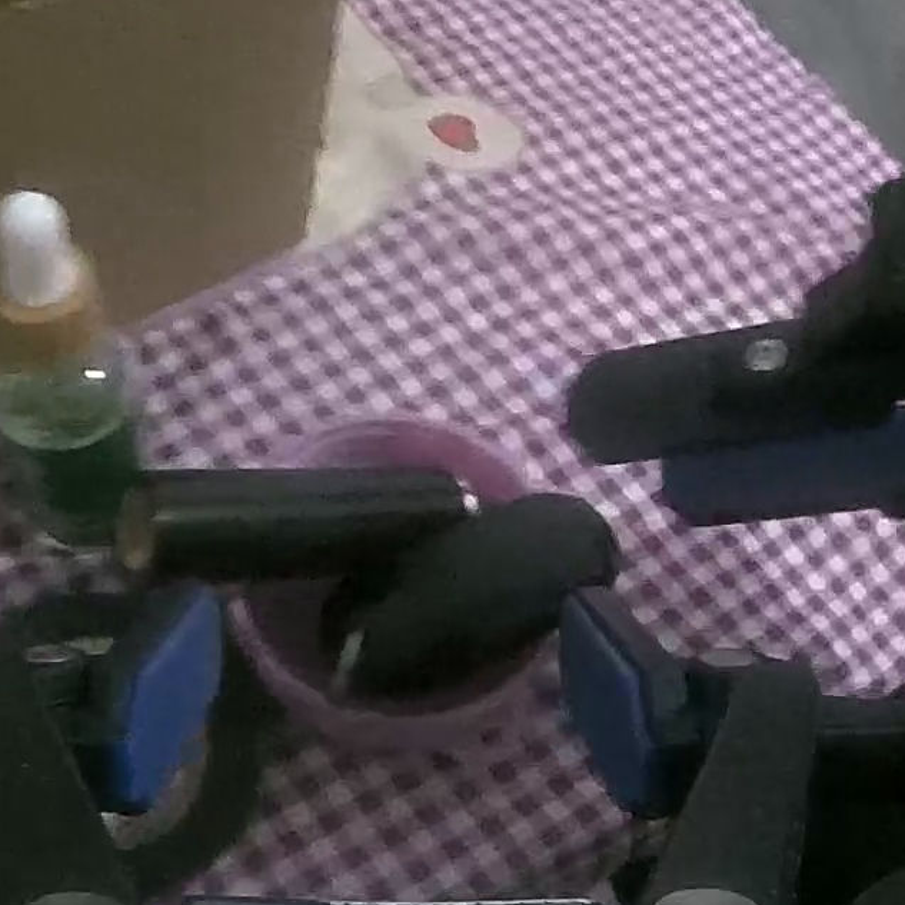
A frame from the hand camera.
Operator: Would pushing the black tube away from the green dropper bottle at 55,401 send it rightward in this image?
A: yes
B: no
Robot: A: yes
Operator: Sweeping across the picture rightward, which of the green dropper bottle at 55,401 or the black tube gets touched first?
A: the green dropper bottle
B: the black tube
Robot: A: the green dropper bottle
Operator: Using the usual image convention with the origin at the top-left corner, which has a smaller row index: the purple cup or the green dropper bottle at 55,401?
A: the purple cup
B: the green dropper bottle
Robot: B: the green dropper bottle
